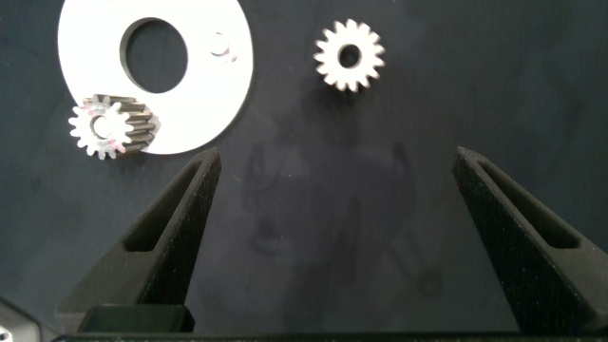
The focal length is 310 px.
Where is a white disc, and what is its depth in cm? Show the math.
Position in the image: (195, 109)
Endpoints: (65, 76), (251, 76)
Size in the image = 251 - 65 = 186 px
Real size: about 13.5 cm
Depth = focal length * real size / size in the image = 310 * 13.5 / 186 = 22.5 cm
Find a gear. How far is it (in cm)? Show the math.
Position in the image: (353, 36)
Endpoints: (323, 30), (369, 76)
Size in the image = sqrt((369 - 323)^2 + (76 - 30)^2) = 65 px
Real size: about 3.9 cm
Depth = focal length * real size / size in the image = 310 * 3.9 / 65 = 18.6 cm
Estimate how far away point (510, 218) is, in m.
0.09
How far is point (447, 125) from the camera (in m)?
0.22
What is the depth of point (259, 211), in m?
0.24
